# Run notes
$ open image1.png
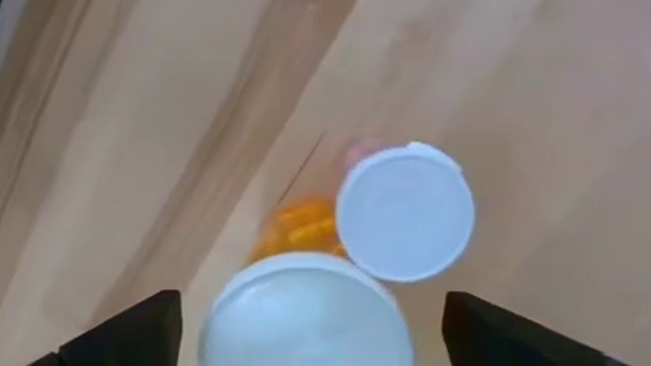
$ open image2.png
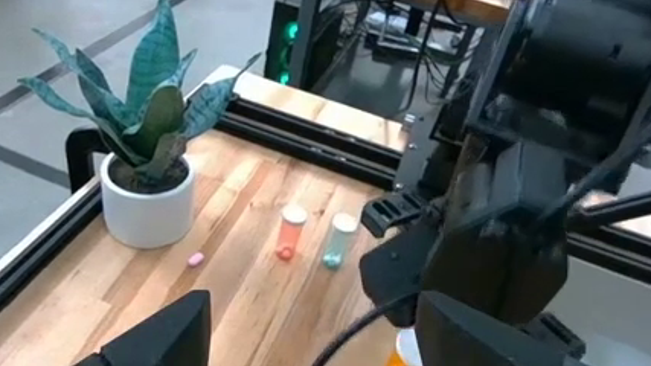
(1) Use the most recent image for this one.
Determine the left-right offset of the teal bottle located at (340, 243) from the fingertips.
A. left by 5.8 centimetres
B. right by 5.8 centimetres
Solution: B. right by 5.8 centimetres
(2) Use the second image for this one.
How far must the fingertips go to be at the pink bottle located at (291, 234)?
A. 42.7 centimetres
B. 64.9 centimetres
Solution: A. 42.7 centimetres
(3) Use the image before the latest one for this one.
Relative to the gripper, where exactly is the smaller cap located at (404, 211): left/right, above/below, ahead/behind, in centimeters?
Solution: Right by 2.0 centimetres; up by 2.0 centimetres; forward by 1.4 centimetres
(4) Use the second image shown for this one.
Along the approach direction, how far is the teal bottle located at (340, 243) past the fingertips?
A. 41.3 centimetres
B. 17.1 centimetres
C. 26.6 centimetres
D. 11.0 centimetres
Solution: A. 41.3 centimetres
